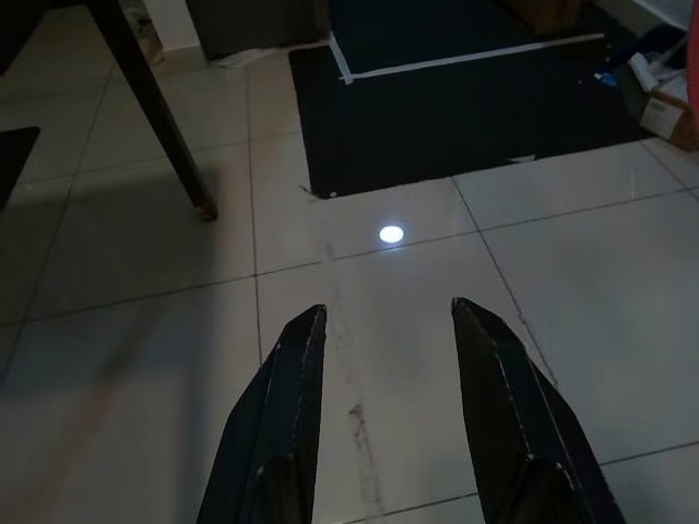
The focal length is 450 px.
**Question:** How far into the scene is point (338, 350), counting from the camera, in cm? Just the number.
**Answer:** 90.8

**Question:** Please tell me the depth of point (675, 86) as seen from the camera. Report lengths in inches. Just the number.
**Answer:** 45.3

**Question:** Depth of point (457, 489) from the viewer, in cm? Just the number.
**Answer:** 73.4

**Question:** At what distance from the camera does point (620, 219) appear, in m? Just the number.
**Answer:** 1.040

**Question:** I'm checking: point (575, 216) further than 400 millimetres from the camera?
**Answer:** Yep

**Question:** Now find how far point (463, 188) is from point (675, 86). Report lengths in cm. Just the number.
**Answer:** 59.9

